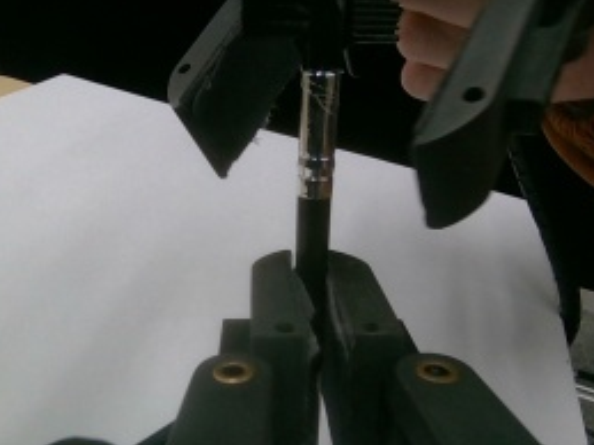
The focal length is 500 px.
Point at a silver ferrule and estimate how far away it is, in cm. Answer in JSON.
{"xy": [322, 81], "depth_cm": 8.6}
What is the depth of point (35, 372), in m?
0.225
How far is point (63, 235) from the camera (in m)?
0.310
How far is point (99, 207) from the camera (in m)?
0.341
